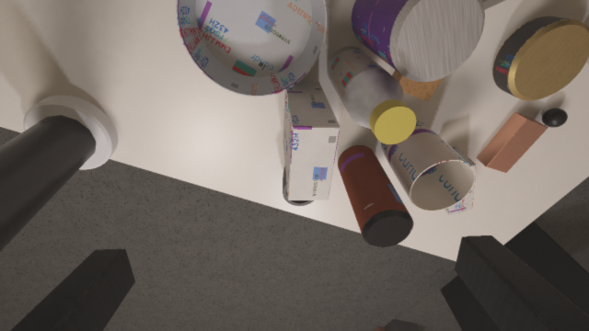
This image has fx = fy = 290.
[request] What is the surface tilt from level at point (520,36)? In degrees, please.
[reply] 90 degrees
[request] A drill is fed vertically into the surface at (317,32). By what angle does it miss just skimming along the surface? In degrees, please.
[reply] 11 degrees
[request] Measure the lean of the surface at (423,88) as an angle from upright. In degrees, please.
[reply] 90 degrees
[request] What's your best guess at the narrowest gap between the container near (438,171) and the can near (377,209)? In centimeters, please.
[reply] 0.8 cm
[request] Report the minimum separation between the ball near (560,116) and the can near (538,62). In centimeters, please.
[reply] 4.3 cm
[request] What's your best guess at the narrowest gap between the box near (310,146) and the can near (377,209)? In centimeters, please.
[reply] 4.4 cm
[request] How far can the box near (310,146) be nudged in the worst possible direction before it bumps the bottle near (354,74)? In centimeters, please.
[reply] 1.1 cm
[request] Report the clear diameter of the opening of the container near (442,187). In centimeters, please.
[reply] 6.6 cm
